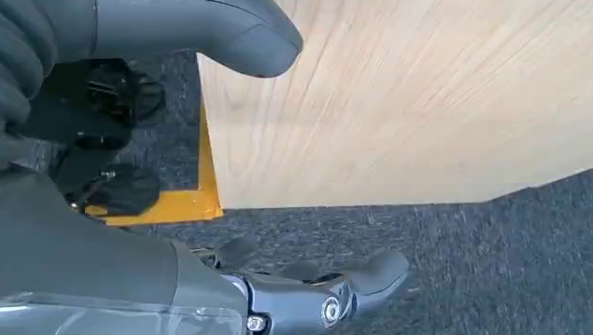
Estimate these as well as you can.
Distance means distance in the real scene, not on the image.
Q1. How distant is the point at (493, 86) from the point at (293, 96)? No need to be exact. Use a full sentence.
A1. The distance separating the point at (293, 96) and the point at (493, 86) is roughly 0.17 m.

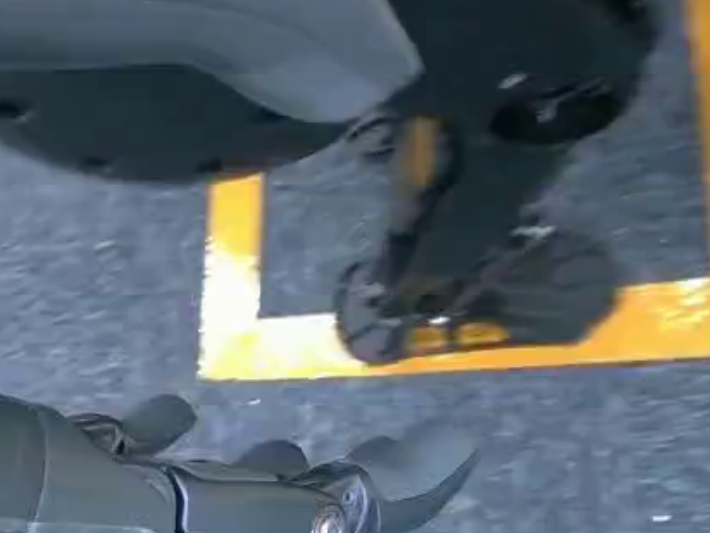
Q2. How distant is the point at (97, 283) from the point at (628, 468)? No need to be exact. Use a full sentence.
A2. The distance separating the point at (628, 468) and the point at (97, 283) is roughly 0.55 m.

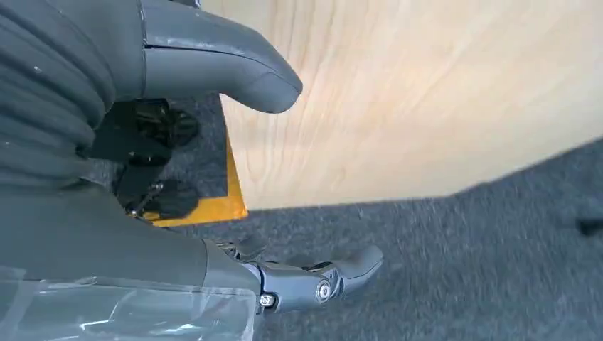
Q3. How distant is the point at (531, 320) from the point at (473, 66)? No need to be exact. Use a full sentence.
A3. The distance separating the point at (473, 66) and the point at (531, 320) is roughly 0.81 m.

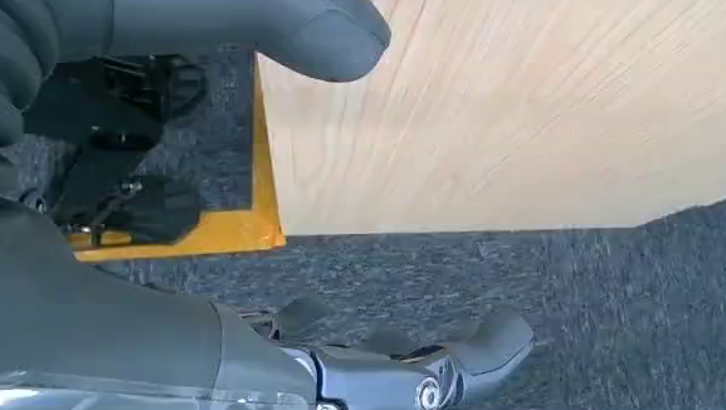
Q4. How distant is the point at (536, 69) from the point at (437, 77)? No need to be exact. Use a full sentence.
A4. The distance separating the point at (437, 77) and the point at (536, 69) is roughly 0.06 m.

